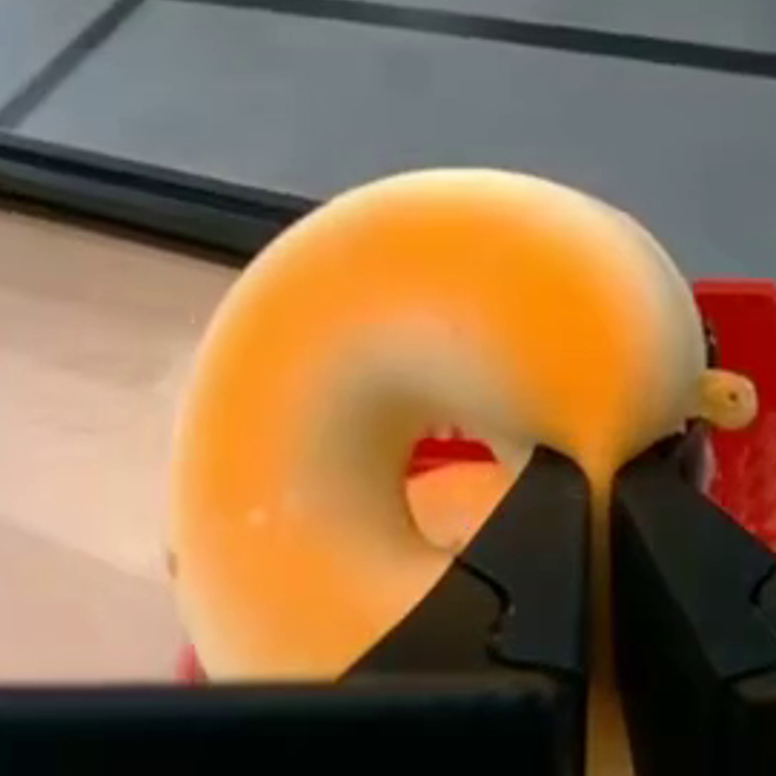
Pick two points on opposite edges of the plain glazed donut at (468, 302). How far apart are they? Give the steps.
Actual span ≈ 6.6 cm
Edges: (172, 487), (699, 321)
Span in the image = √((699 − 172)² + (487 − 321)²) = 553 px
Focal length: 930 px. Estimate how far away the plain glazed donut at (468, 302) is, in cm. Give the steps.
Distance = focal length × actual span ÷ span in the image = 930 × 6.6 ÷ 553 = 11.1 cm
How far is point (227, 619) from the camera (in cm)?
10.4
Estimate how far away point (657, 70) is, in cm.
159.3
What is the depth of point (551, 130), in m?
1.52
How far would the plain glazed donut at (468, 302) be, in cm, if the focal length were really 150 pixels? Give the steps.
Distance = focal length × actual span ÷ span in the image = 150 × 6.6 ÷ 553 = 1.8 cm
